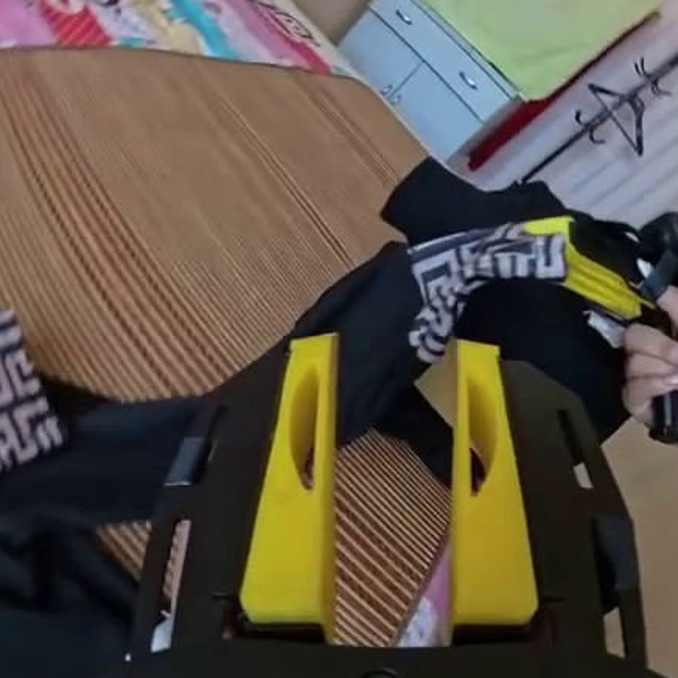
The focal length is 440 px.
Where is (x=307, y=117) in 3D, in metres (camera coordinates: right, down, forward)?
(-0.077, -0.460, 0.853)

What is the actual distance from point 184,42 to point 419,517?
0.933 meters

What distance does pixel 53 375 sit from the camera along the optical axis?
0.334m

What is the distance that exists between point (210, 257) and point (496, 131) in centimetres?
207.7

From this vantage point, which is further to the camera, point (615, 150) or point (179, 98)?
point (615, 150)

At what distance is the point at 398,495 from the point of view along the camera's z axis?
1.518 feet

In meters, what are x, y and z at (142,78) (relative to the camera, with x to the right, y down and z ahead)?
(-0.328, -0.412, 0.602)

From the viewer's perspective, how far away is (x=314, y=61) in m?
1.093

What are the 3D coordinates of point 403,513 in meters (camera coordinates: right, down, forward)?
(0.067, 0.192, 0.452)

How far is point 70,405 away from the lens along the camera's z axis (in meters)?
0.323

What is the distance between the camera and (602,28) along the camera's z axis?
1578 millimetres

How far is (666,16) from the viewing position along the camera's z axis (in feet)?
4.952

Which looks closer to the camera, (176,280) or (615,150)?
(176,280)

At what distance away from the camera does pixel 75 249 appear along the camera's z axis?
1.314 feet

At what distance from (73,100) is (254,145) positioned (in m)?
0.292

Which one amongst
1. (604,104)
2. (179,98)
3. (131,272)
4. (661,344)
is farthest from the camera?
(604,104)

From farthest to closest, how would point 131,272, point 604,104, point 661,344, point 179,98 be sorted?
point 604,104
point 179,98
point 131,272
point 661,344

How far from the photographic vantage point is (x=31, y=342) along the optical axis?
0.335 m

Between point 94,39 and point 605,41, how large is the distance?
7.233 feet

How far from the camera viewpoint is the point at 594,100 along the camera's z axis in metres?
1.818

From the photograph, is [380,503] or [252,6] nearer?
[380,503]

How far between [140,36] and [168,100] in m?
0.219

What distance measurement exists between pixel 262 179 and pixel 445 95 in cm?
173.9
